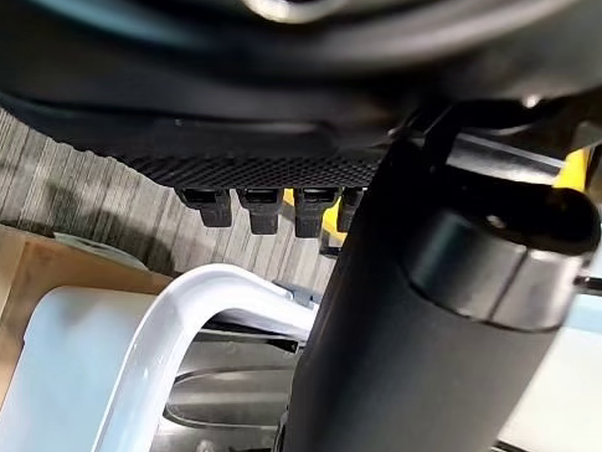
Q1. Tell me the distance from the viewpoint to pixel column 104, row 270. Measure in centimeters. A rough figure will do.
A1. approx. 47 centimeters

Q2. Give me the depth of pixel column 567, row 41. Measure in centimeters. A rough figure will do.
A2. approx. 5 centimeters

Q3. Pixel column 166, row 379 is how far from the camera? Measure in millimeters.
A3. approx. 246 millimeters

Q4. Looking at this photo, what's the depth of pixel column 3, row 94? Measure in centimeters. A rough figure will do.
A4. approx. 6 centimeters

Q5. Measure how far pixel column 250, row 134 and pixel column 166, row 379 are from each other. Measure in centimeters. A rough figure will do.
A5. approx. 23 centimeters

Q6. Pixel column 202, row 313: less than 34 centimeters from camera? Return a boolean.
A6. true

